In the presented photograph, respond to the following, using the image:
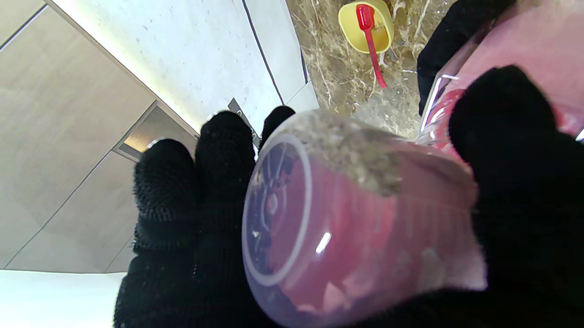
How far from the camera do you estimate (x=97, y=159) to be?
53.4 centimetres

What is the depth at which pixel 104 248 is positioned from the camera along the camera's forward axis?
2.176 feet

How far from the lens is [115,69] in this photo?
47.7 centimetres

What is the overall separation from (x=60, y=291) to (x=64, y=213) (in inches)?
8.61

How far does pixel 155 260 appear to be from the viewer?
0.268 ft

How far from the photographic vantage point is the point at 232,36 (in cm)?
62.4

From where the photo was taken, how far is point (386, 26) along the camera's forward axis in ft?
1.27

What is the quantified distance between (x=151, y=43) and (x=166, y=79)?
7.8 cm

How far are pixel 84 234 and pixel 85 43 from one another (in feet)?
1.45

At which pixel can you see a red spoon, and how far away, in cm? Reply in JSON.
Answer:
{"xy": [372, 45], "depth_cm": 45.2}

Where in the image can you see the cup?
(356, 214)

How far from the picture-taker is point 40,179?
0.47m

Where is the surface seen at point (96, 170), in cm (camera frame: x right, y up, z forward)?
(-41.1, -1.7, 54.5)

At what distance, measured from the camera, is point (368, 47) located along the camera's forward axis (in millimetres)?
456

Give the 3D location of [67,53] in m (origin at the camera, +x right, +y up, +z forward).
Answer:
(-0.364, 0.185, 0.413)

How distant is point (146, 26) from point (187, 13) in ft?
0.30

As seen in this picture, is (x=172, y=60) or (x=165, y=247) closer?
(x=165, y=247)

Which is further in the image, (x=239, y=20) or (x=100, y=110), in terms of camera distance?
(x=239, y=20)

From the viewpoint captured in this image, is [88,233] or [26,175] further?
[88,233]
